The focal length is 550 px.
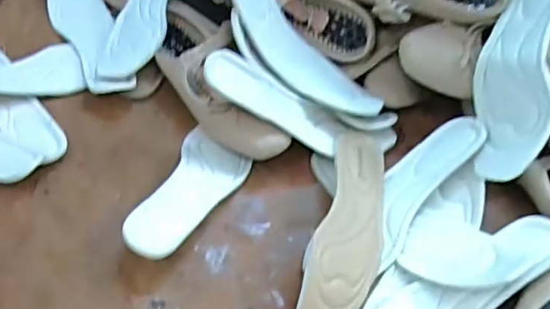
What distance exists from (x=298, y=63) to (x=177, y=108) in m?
0.141

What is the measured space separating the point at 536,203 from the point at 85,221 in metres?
0.454

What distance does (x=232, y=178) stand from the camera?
1.887ft

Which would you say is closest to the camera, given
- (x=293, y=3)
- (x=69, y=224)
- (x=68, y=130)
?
(x=69, y=224)

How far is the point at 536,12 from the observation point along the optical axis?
58.1cm

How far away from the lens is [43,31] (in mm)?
669

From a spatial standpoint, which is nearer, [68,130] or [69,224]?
[69,224]

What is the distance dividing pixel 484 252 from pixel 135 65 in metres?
0.406

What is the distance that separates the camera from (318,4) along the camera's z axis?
678 millimetres

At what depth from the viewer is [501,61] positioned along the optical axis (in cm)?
58.2

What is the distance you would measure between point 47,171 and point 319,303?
0.303m

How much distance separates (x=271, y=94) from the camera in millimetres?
583

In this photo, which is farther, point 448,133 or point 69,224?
point 448,133

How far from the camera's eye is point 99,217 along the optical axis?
1.727ft

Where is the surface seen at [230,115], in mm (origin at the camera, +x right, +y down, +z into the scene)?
(-49, -38, 574)

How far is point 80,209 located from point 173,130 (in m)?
0.140

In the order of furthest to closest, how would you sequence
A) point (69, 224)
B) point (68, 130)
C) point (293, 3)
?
point (293, 3) > point (68, 130) > point (69, 224)

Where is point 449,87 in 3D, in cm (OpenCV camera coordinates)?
(17.2, -6.6, 61.6)

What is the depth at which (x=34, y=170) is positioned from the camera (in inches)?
20.66

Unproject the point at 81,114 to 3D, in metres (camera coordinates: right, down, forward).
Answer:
(-0.217, -0.044, 0.596)

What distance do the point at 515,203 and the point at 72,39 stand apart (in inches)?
21.09

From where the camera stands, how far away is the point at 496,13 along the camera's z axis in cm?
60.2

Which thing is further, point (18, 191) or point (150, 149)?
point (150, 149)
